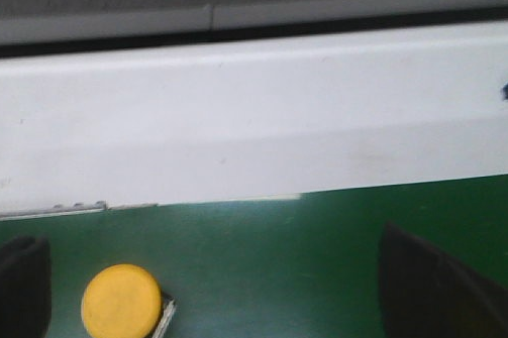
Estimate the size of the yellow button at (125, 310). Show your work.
Physical size ≈ 3.8 cm
Endpoints: (93, 278), (148, 333)
Size in pixels = sqrt((148 - 93)^2 + (333 - 278)^2) = 78 px
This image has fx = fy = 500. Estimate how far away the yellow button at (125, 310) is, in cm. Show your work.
Distance = focal length * physical size / size in pixels = 500 * 3.8 / 78 = 24.4 cm
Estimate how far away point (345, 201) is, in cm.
33.3
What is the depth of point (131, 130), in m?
0.426
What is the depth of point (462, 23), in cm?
47.5
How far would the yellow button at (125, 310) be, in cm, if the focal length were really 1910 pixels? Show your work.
Distance = focal length * physical size / size in pixels = 1910 * 3.8 / 78 = 93.1 cm
